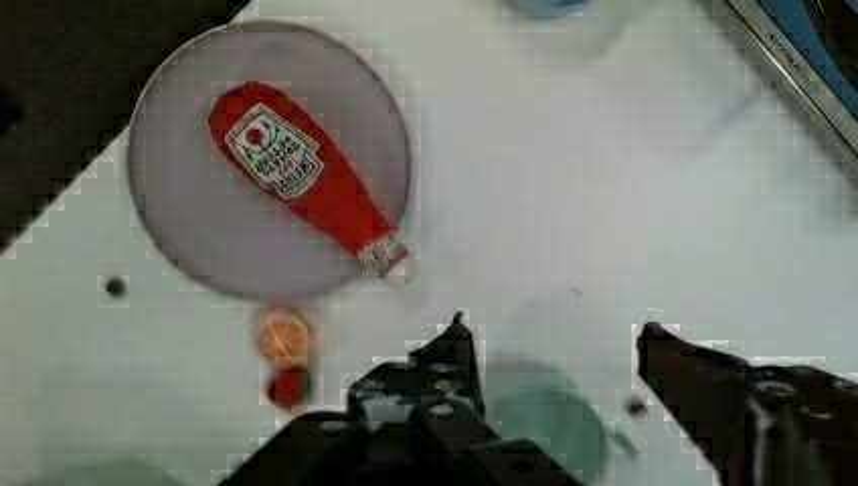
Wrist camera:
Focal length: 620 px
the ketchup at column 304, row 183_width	6.0 cm.
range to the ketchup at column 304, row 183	48.9 cm.
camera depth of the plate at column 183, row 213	52.7 cm.
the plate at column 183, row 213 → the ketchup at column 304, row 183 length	11.9 cm.
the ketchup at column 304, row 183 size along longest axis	19.1 cm.
